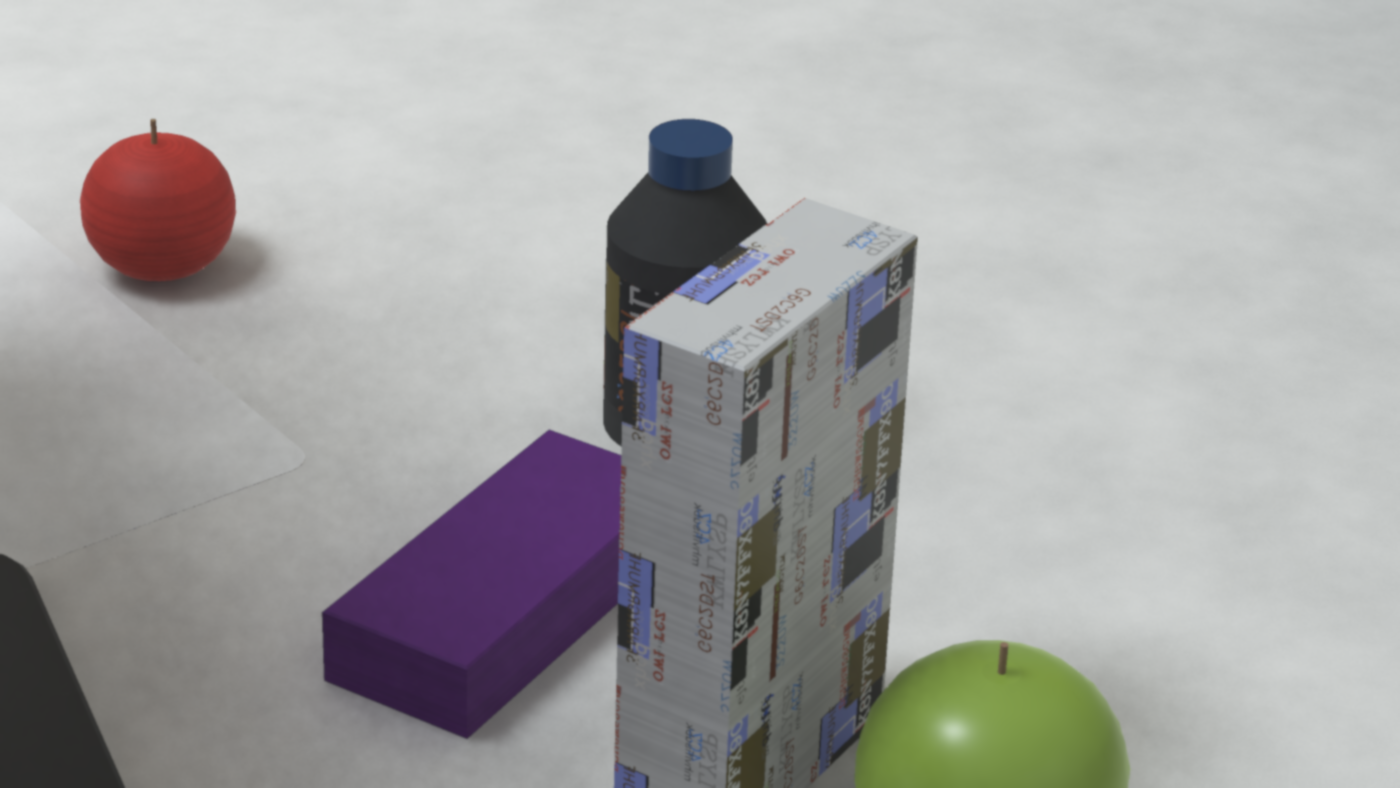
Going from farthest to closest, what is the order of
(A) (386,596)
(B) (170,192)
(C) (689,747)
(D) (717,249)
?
(B) (170,192) > (D) (717,249) > (A) (386,596) > (C) (689,747)

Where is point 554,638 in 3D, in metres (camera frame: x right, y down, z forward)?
(-0.048, 0.081, 1.126)

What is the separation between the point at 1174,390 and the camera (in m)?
1.29

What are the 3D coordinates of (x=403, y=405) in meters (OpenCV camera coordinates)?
(-0.111, 0.004, 1.266)

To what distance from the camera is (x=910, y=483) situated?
4.041 feet

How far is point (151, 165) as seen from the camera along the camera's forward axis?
1.31m

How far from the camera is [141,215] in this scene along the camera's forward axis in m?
1.30

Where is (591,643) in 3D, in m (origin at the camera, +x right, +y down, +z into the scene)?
(-0.036, 0.084, 1.142)

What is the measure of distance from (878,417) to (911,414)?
239mm

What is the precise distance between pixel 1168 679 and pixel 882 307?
0.20m

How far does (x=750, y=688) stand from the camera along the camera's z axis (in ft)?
3.34

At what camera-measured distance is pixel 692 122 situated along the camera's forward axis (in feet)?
3.97

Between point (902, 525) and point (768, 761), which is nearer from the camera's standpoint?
point (768, 761)

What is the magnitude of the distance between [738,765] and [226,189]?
0.40m

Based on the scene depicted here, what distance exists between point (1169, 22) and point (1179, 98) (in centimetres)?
7.9

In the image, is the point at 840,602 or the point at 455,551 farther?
the point at 455,551

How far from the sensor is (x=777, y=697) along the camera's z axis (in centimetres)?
103.6

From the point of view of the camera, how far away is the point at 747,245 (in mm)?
1007

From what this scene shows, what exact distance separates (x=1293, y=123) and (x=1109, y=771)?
55.6 cm

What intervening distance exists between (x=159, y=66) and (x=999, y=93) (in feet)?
1.22

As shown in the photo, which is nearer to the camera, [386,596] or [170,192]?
[386,596]

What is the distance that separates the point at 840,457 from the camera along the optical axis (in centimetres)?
102.0

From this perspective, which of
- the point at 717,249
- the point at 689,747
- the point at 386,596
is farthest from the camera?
the point at 717,249
